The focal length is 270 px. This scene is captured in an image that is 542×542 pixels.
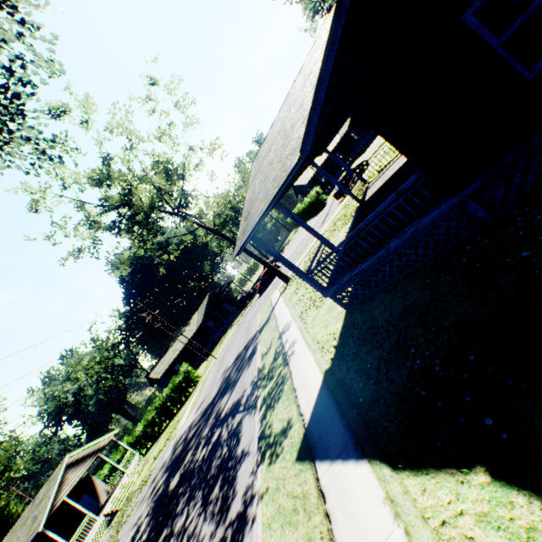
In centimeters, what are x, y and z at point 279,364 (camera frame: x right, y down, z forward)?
(36, 423, 1224)

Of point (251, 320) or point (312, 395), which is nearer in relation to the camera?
point (312, 395)

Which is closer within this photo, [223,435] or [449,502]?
[449,502]

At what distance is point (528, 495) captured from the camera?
292 cm

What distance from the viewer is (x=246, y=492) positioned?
7875mm

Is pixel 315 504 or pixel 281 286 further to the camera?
pixel 281 286

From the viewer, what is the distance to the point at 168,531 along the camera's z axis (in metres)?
11.0

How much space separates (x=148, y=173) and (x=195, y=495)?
19137 millimetres

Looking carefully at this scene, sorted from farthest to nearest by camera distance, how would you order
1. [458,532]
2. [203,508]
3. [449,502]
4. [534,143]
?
[203,508] > [534,143] > [449,502] > [458,532]

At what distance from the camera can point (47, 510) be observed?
20891mm

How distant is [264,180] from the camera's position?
30.4 ft

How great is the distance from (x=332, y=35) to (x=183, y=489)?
17.3 meters

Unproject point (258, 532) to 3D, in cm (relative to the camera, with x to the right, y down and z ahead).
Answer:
(-28, 588, 610)

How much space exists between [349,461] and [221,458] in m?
8.06

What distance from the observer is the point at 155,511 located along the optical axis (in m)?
14.3

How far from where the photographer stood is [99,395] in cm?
7906

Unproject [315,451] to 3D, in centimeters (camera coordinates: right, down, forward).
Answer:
(102, 415, 622)

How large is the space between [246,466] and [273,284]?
25674mm

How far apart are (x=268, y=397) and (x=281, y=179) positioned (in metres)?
8.30

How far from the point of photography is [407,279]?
25.5 ft

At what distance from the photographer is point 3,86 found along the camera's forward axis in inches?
552

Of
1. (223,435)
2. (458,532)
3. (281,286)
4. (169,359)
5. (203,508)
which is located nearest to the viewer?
(458,532)

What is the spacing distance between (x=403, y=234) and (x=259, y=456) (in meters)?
7.81
